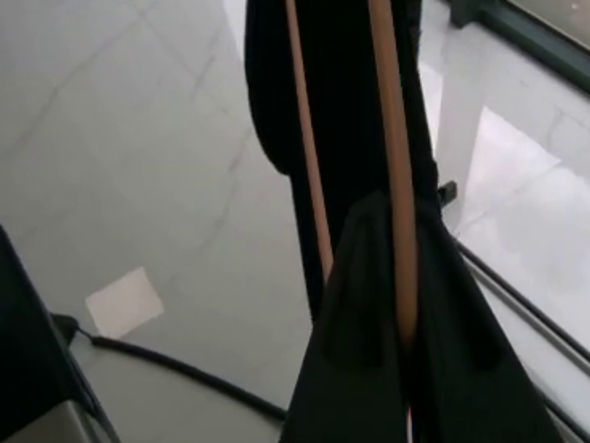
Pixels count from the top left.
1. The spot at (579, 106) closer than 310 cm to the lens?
Yes.
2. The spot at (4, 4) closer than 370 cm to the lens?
Yes.
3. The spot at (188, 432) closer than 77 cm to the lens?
No.
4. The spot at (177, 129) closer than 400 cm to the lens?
Yes.
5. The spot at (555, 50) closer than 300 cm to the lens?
Yes.
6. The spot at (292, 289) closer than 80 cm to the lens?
No.
